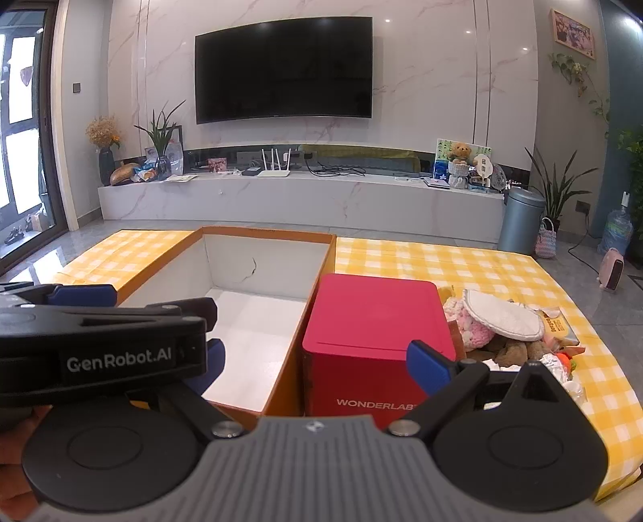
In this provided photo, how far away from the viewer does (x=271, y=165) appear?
198.9cm

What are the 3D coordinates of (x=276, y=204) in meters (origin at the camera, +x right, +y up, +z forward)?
(-0.256, 0.440, 1.891)

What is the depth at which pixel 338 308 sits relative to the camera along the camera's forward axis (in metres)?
0.26

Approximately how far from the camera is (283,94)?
5.546 feet

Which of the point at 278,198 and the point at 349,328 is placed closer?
the point at 349,328

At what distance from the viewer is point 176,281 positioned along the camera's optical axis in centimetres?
39.3

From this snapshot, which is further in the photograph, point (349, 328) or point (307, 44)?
point (307, 44)

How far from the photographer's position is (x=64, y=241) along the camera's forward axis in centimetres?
187.5

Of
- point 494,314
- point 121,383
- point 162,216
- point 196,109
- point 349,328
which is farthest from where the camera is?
point 162,216

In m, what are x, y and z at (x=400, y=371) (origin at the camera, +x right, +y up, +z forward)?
(0.063, -0.073, 0.209)

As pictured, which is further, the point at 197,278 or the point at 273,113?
the point at 273,113

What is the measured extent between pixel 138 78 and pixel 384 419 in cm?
286.1

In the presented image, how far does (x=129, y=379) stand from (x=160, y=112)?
2.60m

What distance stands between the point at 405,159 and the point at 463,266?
1.52 m

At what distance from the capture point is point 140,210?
2.11 m

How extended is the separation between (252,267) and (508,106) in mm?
2075

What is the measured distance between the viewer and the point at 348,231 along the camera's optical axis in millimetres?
1840

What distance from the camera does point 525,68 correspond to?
4.344 ft

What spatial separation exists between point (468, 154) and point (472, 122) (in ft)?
0.76

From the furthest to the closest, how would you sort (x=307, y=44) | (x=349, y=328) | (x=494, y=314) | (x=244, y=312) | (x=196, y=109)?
(x=196, y=109), (x=307, y=44), (x=244, y=312), (x=494, y=314), (x=349, y=328)

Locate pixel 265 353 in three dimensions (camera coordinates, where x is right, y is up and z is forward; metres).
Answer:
(-0.063, -0.102, 0.367)

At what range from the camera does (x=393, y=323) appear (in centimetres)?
24.1

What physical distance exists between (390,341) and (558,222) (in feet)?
7.07
